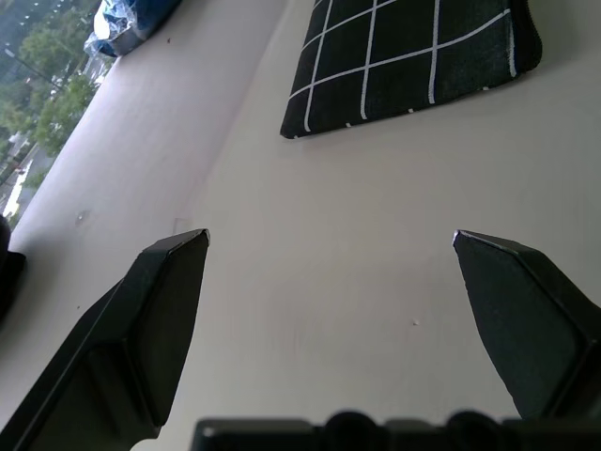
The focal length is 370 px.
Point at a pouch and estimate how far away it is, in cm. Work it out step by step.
Location: (413, 56)
Edges: (296, 72), (530, 18)
Size in pixels = sqrt((530 - 296)**2 + (72 - 18)**2) = 240 px
Physical size ~ 13.0 cm
Distance = focal length * physical size / size in pixels = 370 * 13.0 / 240 = 20.0 cm
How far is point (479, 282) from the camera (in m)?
0.092
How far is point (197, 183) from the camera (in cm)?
27.2
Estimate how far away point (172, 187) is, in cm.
29.1
